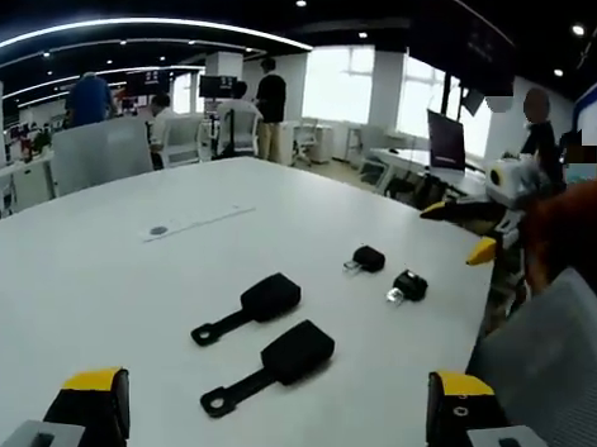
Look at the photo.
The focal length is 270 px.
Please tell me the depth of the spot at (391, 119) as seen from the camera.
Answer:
451.8 cm
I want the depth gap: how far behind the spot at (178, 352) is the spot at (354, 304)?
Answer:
11.5 cm
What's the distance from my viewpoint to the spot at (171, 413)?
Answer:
18.1 cm
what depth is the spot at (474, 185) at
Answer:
82.6 cm
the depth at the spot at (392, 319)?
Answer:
33.9 cm
